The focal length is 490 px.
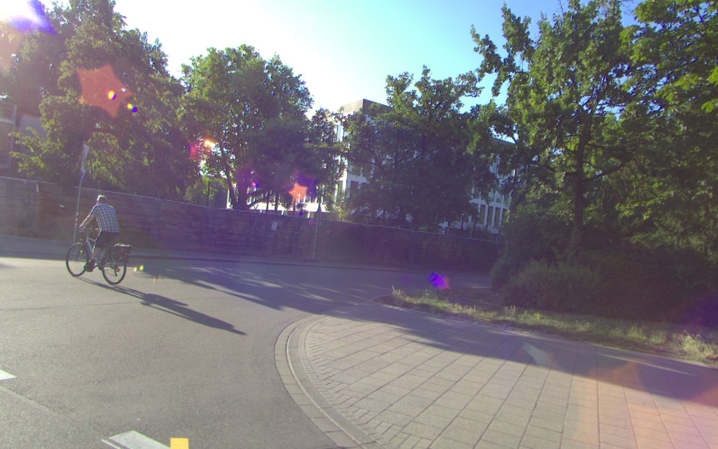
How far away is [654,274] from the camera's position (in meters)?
14.4

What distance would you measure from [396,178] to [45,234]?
67.1ft

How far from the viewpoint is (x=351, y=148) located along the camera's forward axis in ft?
113

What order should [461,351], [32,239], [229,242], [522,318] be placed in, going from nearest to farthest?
[461,351] < [522,318] < [32,239] < [229,242]

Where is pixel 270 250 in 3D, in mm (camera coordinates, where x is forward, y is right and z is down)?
(25770, -4674, 1288)

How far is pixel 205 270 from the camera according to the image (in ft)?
52.9

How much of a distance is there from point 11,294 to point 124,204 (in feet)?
46.6

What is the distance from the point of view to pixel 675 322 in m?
14.2

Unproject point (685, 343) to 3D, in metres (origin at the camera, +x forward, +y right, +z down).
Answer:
(10.54, 6.88, 2.42)

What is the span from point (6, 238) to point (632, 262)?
72.2 feet

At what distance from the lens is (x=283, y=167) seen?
25916 millimetres

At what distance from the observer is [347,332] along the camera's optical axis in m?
8.20

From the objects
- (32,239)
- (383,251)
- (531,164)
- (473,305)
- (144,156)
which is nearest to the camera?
(473,305)

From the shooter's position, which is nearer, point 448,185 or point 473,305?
point 473,305

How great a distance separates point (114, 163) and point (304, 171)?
9520mm

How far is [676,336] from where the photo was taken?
1124 cm

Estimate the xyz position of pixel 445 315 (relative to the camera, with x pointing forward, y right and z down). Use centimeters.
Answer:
(1221, 213, 217)

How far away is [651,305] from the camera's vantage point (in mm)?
14395

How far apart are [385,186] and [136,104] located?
51.3ft

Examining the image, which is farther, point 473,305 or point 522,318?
point 473,305

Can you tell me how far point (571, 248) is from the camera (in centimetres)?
1679

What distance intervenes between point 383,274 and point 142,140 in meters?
13.0

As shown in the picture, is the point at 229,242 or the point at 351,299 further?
the point at 229,242
